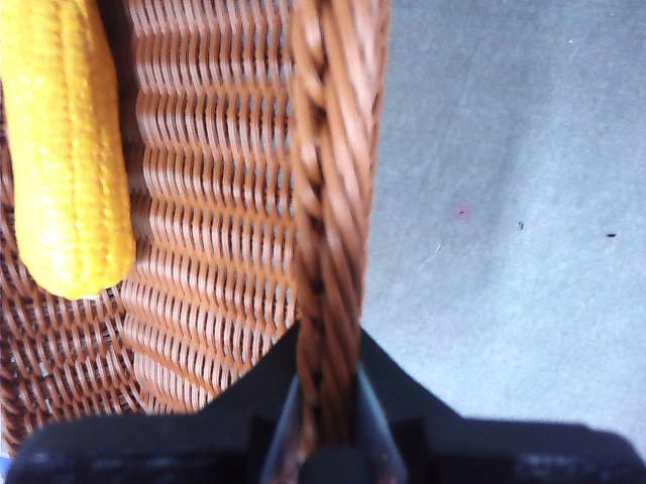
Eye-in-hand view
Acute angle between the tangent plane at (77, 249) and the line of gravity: 56 degrees
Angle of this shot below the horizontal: 78 degrees
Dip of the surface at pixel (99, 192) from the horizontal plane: 56 degrees
